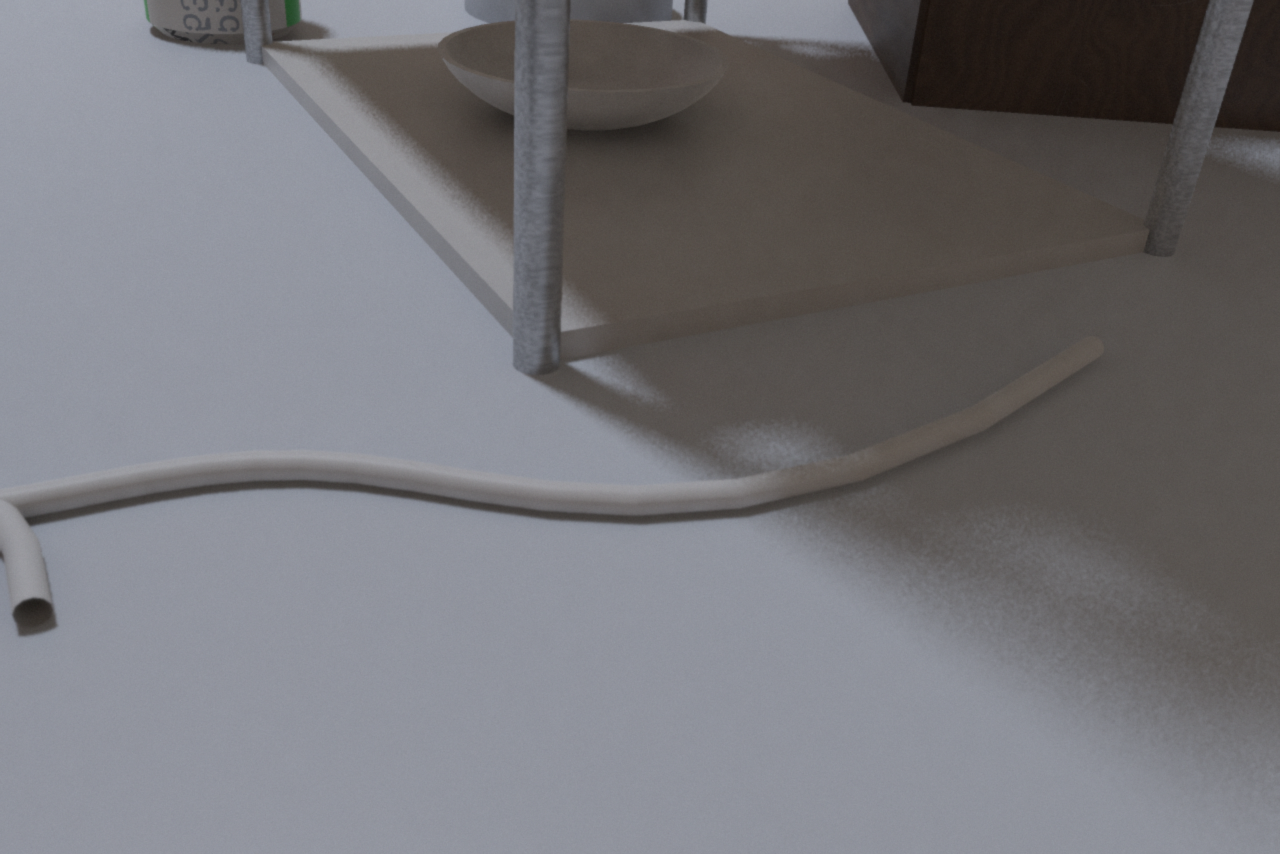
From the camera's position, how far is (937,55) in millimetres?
521

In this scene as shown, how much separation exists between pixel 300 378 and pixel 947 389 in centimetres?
16.1

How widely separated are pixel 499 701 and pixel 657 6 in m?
0.51

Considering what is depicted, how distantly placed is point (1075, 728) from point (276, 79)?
432 mm

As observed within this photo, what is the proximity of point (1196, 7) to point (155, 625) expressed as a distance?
489mm

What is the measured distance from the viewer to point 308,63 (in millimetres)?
502

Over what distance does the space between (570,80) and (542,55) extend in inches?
9.54

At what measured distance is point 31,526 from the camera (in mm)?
230

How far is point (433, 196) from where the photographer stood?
1.231 feet

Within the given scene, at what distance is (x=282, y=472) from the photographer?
245 mm

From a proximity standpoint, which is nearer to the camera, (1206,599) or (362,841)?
(362,841)

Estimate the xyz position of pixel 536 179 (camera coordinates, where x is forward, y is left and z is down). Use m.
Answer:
(0.269, 0.023, -0.056)

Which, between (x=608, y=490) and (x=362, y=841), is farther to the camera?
(x=608, y=490)

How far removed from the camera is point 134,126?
441mm

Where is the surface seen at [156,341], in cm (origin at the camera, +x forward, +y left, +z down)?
(29.8, 12.2, -2.2)

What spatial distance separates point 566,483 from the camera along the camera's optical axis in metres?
0.24

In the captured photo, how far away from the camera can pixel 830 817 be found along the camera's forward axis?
7.10 inches

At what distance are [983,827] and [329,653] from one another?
0.11 m

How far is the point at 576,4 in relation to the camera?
0.60m

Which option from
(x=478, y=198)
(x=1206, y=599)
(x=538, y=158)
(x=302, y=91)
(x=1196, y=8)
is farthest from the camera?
(x=1196, y=8)

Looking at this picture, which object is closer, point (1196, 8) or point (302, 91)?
point (302, 91)

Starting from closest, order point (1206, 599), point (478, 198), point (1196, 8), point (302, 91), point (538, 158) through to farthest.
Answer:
point (1206, 599), point (538, 158), point (478, 198), point (302, 91), point (1196, 8)

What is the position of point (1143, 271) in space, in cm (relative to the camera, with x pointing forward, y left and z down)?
(37.8, -16.1, -5.0)
